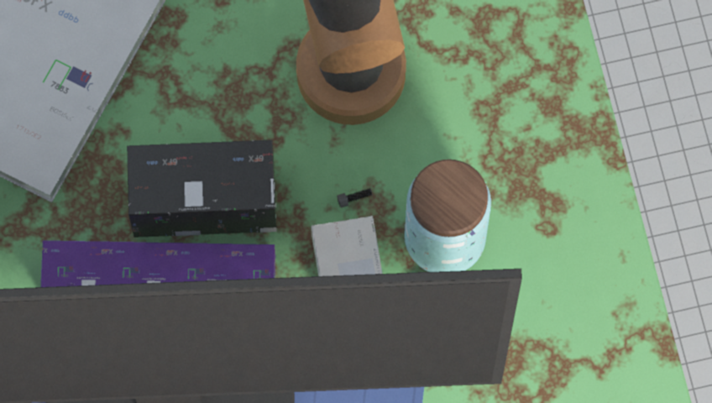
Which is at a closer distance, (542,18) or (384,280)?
(384,280)

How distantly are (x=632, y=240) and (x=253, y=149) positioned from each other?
353mm

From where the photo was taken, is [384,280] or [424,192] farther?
[424,192]

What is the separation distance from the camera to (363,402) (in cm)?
293.9

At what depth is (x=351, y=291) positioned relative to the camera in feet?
8.24

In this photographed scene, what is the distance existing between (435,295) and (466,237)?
1.090ft

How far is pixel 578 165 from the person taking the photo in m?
3.00

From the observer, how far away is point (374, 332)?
263.9 cm

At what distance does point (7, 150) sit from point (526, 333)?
49.4 centimetres

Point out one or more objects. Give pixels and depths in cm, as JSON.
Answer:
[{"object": "jar", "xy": [447, 216], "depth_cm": 284.7}]

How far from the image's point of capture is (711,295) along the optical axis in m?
3.95

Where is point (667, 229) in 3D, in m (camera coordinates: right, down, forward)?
(0.373, 0.034, 3.969)

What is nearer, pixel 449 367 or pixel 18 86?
pixel 449 367

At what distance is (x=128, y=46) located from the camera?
3007mm

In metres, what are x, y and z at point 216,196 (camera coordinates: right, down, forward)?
(-0.123, -0.004, 2.914)

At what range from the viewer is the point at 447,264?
2.93 meters

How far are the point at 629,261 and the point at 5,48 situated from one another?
1.955 feet

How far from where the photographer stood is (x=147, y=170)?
2.92 metres
